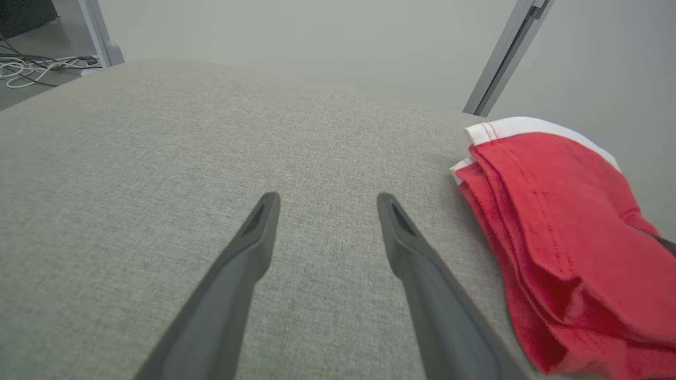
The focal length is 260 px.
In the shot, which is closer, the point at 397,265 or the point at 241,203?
the point at 397,265

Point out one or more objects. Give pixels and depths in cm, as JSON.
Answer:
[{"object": "garment", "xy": [554, 211], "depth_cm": 14.1}]

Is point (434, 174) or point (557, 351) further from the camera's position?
point (434, 174)

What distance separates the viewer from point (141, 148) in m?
0.20

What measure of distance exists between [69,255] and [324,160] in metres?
0.17

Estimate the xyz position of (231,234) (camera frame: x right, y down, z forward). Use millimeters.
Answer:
(-64, 32, 153)

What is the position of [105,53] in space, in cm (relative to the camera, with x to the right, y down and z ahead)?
(-69.6, -37.9, 73.2)

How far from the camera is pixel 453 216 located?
18.7cm

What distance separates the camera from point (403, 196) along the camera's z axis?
195mm

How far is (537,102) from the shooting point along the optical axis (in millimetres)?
601

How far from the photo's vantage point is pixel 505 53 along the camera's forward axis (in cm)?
55.2

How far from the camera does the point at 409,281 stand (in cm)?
7.5

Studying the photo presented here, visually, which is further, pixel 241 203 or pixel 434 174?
pixel 434 174

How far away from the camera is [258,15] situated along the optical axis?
583mm

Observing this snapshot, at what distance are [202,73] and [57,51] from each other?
1.50 m

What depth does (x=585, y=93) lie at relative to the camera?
563 mm

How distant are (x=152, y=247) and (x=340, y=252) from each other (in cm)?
10.6

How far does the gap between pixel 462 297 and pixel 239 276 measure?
0.190ft
